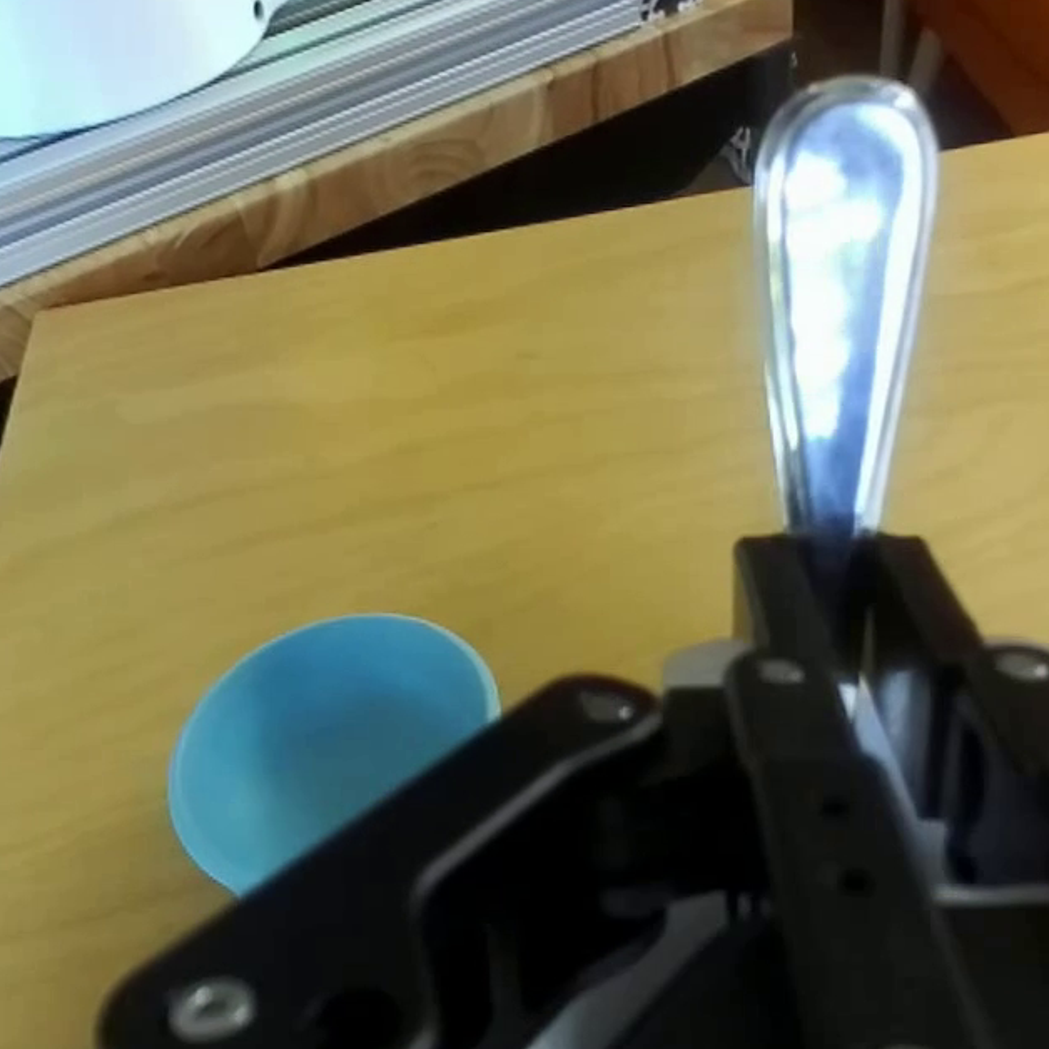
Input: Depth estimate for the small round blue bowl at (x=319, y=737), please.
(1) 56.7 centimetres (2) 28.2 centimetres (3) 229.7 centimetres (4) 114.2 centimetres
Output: 2
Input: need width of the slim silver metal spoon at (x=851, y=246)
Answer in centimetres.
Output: 2.0 centimetres
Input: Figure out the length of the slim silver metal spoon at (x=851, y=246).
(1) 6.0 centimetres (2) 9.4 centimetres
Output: 1
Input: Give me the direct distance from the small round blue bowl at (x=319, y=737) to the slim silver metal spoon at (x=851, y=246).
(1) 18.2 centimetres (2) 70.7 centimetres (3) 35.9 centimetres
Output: 1
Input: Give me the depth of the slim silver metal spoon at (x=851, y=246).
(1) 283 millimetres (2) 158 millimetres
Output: 2
